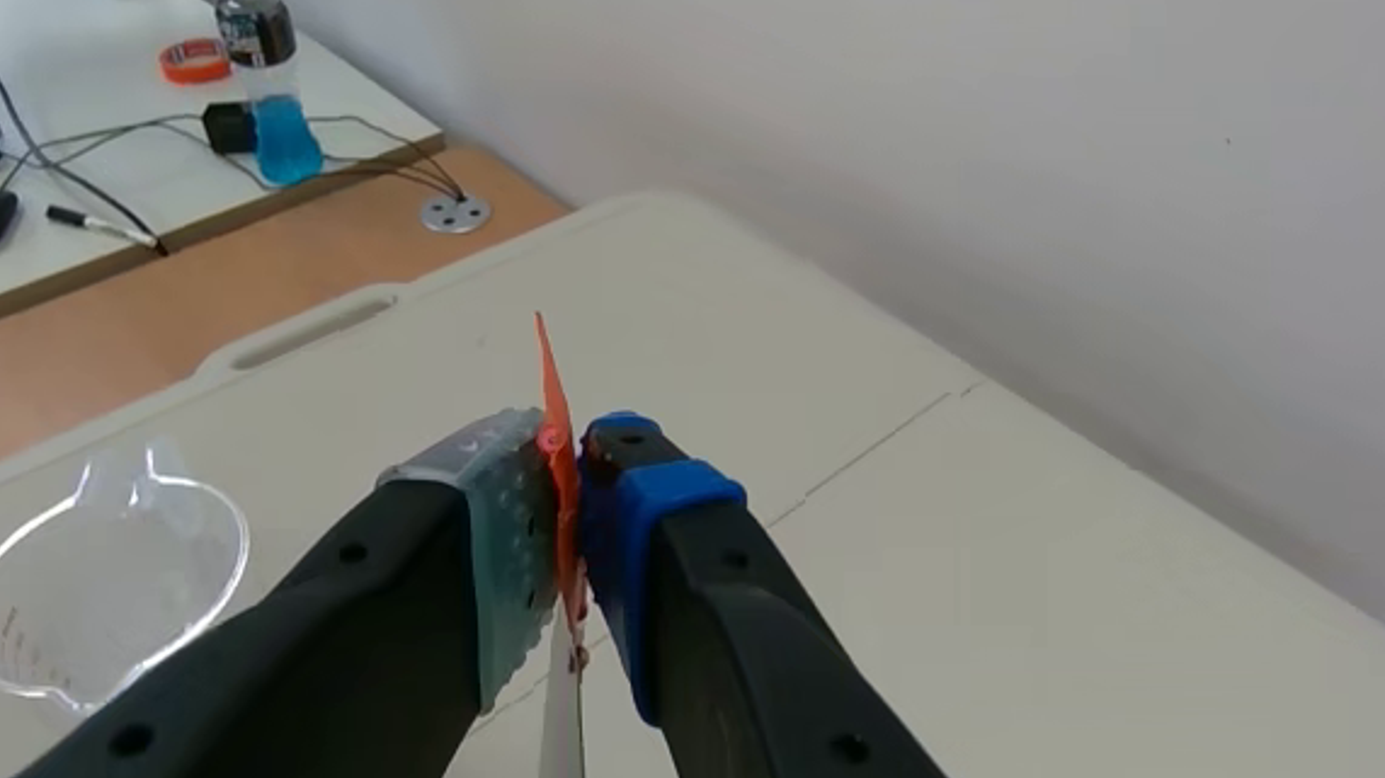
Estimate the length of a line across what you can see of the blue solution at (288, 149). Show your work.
True size ≈ 9.0 cm
Endpoints: (283, 95), (292, 182)
Size in pixels = √((292 − 283)² + (182 − 95)²) = 87 px
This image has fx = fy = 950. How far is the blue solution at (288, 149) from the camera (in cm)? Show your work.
Depth = focal length × true size ÷ size in pixels = 950 × 9.0 ÷ 87 = 98.3 cm
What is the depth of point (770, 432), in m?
0.506
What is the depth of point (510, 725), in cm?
38.5
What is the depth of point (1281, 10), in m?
0.466
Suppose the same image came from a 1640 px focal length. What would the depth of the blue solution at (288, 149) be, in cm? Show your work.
Depth = focal length × true size ÷ size in pixels = 1640 × 9.0 ÷ 87 = 169.7 cm
